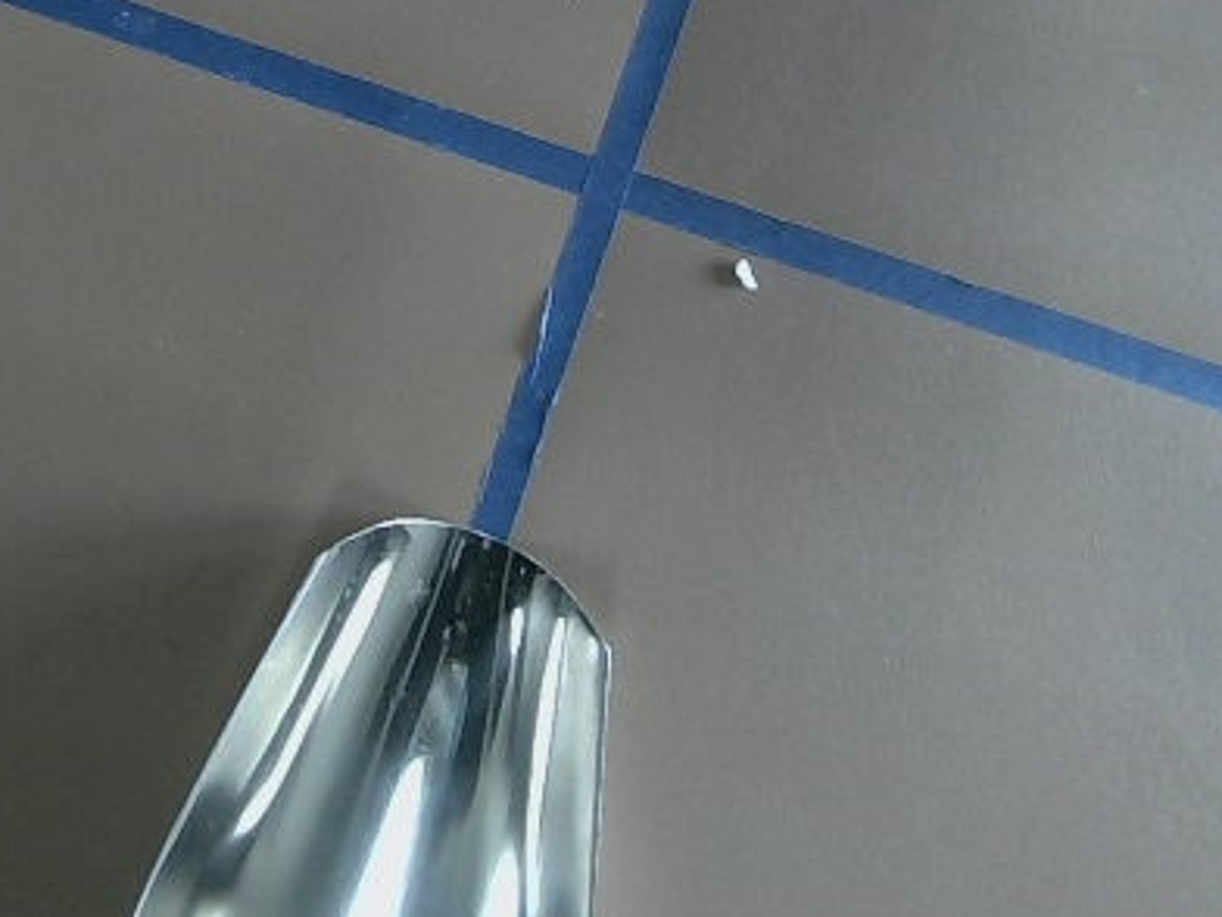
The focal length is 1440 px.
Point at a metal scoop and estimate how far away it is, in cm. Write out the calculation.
Pixel: (378, 862)
Edges: (198, 783), (596, 809)
Span in the image = sqrt((596 - 198)^2 + (809 - 783)^2) = 399 px
Physical span: about 9.0 cm
Distance from the camera = focal length * physical span / span in the image = 1440 * 9.0 / 399 = 32.5 cm
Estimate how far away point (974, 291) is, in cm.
34.6
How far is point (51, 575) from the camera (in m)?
0.342
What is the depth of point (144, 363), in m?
0.344
